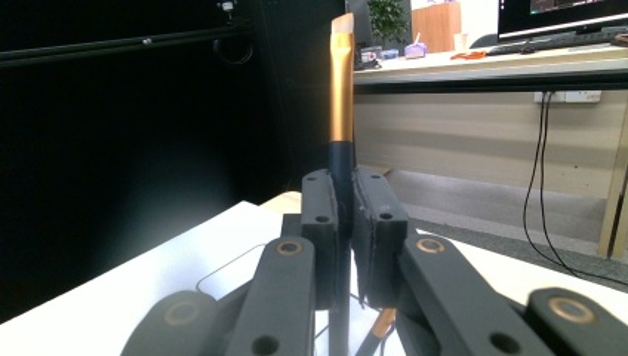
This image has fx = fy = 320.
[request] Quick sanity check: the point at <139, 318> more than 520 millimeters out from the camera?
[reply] nope
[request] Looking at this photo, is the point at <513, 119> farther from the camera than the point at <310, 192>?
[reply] yep
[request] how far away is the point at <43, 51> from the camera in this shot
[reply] 899 millimeters
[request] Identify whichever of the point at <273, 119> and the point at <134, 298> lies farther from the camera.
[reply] the point at <273, 119>
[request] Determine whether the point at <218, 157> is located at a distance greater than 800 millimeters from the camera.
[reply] yep
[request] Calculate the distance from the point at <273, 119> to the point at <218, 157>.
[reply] 292 millimeters
